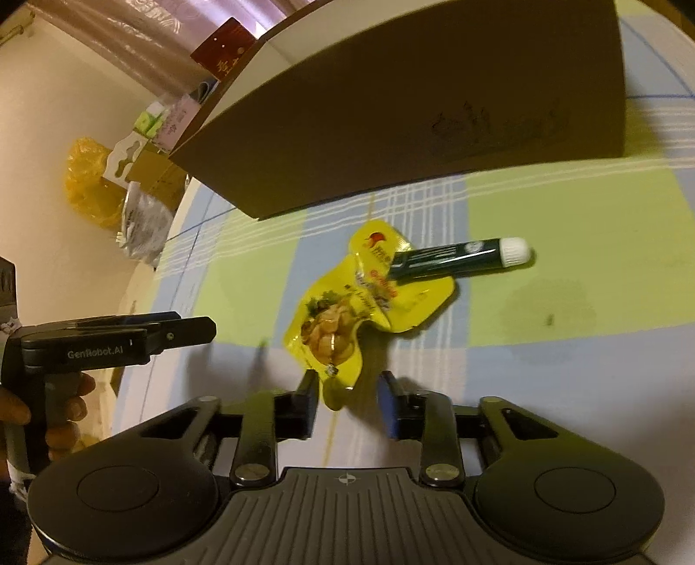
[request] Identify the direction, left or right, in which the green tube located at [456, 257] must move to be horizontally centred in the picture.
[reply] Left
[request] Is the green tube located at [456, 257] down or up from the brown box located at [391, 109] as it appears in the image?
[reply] Down
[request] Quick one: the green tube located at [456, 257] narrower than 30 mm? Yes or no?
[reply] Yes
